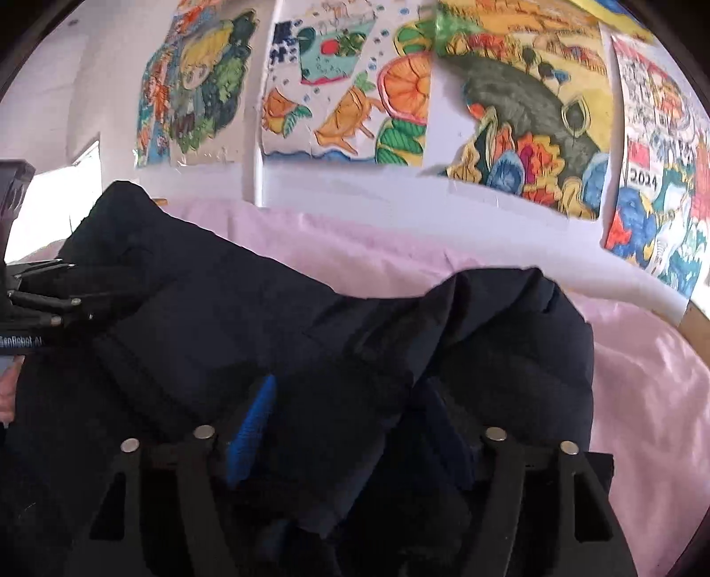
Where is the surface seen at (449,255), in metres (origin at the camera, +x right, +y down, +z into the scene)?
(0.113, -0.062, 0.296)

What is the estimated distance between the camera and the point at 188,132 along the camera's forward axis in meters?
0.381

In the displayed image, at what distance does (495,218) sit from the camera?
30.1 centimetres

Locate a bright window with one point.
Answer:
[53, 195]

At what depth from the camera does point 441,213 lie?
1.063ft

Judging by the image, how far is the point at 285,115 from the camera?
31.7cm

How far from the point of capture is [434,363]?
0.132 m

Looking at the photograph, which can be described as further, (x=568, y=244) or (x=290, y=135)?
(x=290, y=135)

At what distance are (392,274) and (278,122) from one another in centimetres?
29.6

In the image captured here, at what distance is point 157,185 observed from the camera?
47.0cm

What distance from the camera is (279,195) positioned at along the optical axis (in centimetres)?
38.8

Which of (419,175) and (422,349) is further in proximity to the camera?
(419,175)

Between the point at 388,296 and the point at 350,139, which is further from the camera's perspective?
the point at 350,139

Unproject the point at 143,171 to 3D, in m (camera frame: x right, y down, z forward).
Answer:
(-0.511, -0.340, 0.468)

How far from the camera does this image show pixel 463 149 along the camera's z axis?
275 mm

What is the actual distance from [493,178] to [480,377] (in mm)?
277

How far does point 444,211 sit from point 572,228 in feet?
0.598

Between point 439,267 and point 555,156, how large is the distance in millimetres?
224

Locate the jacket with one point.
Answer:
(266, 320)
